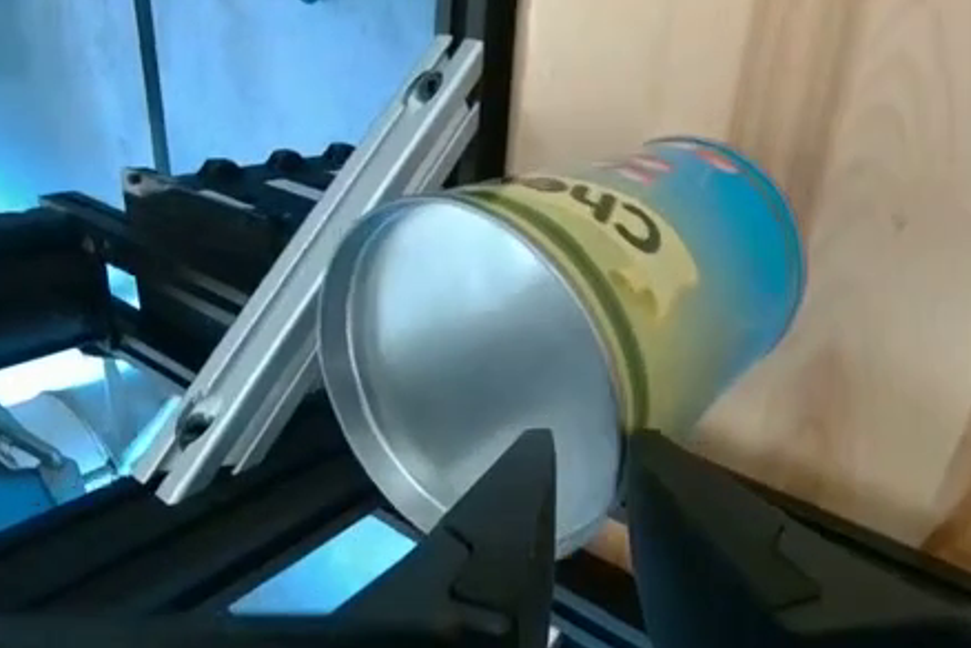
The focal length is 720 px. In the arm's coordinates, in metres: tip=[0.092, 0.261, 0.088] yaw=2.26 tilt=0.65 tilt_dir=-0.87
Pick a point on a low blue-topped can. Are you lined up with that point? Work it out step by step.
Low blue-topped can: pixel (604, 358)
Going straight down, the gripper lands at: (615, 445)
Gap right in the image: about 0.001 m
Gap up in the image: about 0.016 m
Image right, in the arm's axes = (cos(yaw), sin(yaw)) = (cos(2.26), sin(2.26)) = (-0.636, 0.772)
Image up, in the arm's axes = (-sin(yaw), cos(yaw)) = (-0.772, -0.636)
Move = gap right * image right + gap up * image up = 0.001 * (-0.636, 0.772) + 0.016 * (-0.772, -0.636) = (-0.013, -0.009) m
Goal = tip + move = (0.092, 0.261) + (-0.013, -0.009) = (0.079, 0.252) m
Length of the move = sqrt((-0.013)^2 + (-0.009)^2) = 0.016 m
Lined up (within 0.02 m)? 0.016 < 0.02, so yes
